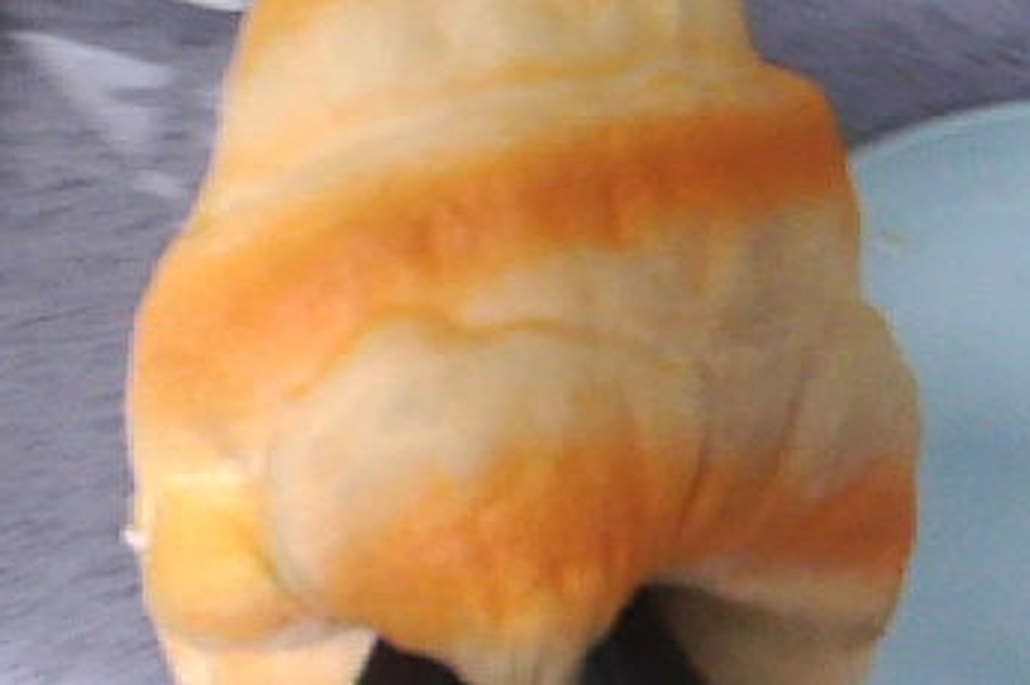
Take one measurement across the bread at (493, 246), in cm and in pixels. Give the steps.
Real span: about 5.7 cm
Endpoints: (162, 261), (858, 230)
Span in the image = sqrt((858 - 162)^2 + (261 - 230)^2) = 697 px
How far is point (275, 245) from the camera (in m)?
0.106
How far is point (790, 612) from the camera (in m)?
0.113
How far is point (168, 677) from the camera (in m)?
0.289
